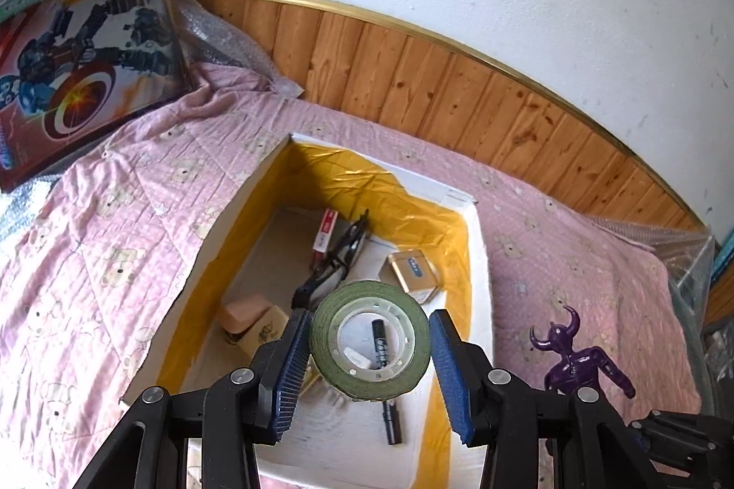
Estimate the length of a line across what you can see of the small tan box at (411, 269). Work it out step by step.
True size ≈ 6.2 cm
Endpoints: (399, 251), (430, 297)
Apparent size = √((430 - 399)² + (297 - 251)²) = 55 px
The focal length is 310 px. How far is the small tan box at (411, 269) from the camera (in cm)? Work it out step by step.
Distance from the camera = focal length × true size / apparent size = 310 × 6.2 / 55 = 34.9 cm
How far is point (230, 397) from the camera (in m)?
0.066
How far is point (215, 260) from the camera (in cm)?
23.4
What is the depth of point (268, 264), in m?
0.340
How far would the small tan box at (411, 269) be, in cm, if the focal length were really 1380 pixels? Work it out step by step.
Distance from the camera = focal length × true size / apparent size = 1380 × 6.2 / 55 = 155.6 cm
